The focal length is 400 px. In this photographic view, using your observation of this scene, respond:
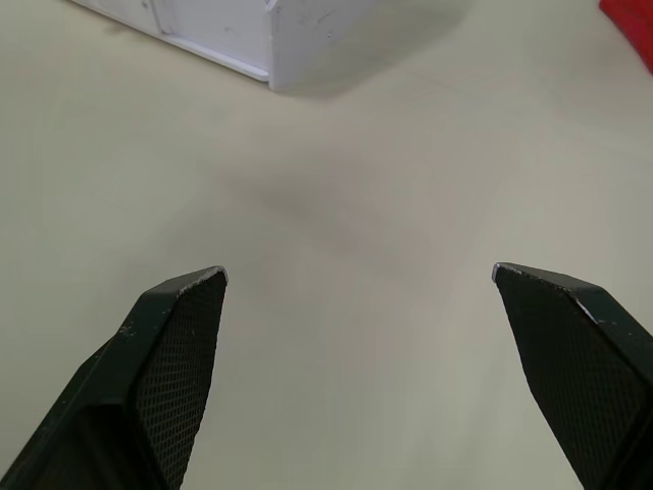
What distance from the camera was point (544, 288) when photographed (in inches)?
3.14

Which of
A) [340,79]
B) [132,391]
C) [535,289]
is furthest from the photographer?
[340,79]

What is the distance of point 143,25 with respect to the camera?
346mm

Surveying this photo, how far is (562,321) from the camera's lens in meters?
0.074

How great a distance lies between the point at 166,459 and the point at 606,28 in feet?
1.744

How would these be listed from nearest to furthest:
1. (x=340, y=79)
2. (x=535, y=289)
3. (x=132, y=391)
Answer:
(x=132, y=391) < (x=535, y=289) < (x=340, y=79)

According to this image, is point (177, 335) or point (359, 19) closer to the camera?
point (177, 335)

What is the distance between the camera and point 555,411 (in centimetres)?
7.6

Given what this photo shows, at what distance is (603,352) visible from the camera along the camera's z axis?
6.3 cm

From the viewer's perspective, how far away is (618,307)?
69mm

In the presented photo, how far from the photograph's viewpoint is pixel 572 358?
7.1 centimetres

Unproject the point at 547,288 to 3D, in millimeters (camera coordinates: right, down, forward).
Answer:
(44, 10, 78)

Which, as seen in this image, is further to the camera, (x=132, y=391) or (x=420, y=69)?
(x=420, y=69)

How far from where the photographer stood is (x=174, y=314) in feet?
0.227

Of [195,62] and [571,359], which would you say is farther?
[195,62]

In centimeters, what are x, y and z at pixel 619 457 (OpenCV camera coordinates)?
(4.5, 3.3, 6.0)

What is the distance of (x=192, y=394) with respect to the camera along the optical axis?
76 mm

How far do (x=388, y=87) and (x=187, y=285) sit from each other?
11.90 inches

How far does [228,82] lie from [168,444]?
323mm

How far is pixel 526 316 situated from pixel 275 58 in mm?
275

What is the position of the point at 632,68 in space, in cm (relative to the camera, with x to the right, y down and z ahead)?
(28.7, -15.9, 37.2)
